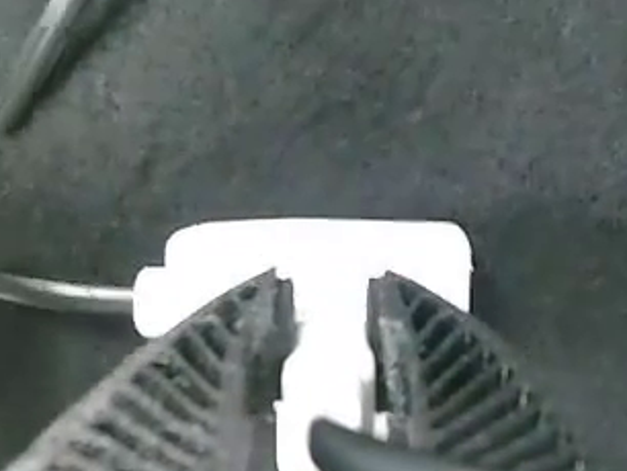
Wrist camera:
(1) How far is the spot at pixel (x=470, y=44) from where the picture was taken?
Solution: 160 millimetres.
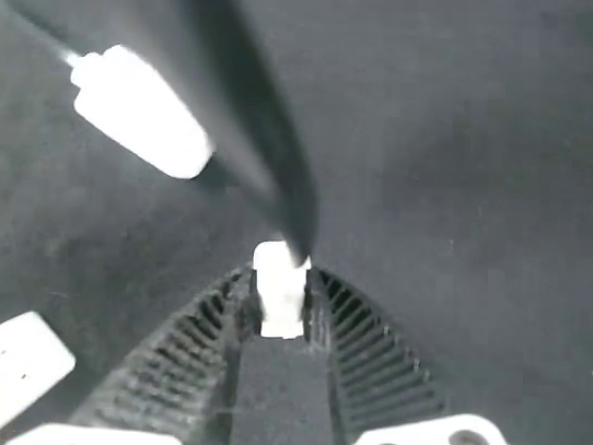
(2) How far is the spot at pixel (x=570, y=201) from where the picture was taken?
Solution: 199 millimetres.
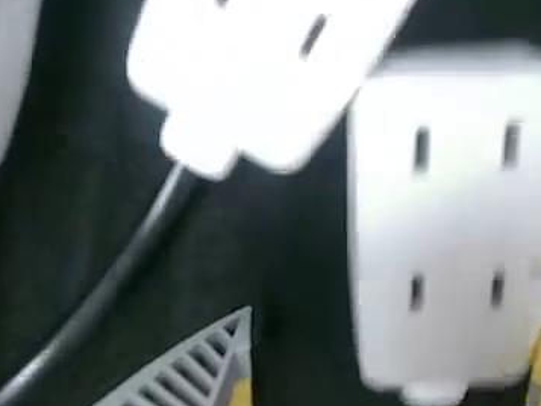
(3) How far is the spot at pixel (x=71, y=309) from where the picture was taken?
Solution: 119 millimetres.
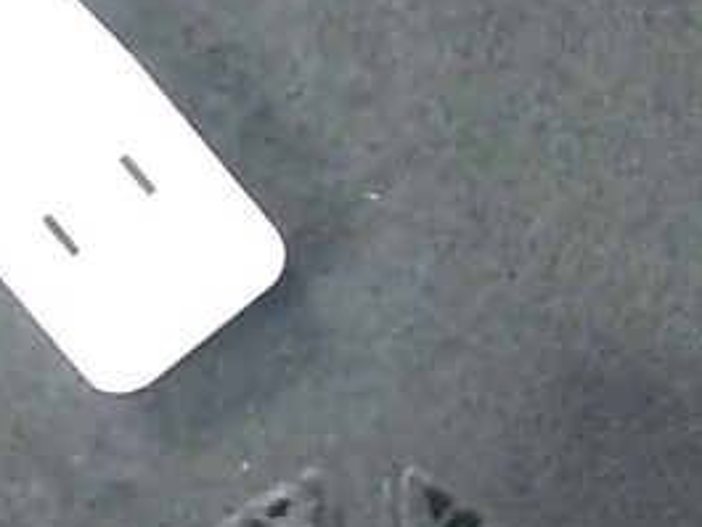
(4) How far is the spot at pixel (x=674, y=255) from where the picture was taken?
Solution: 178 millimetres.
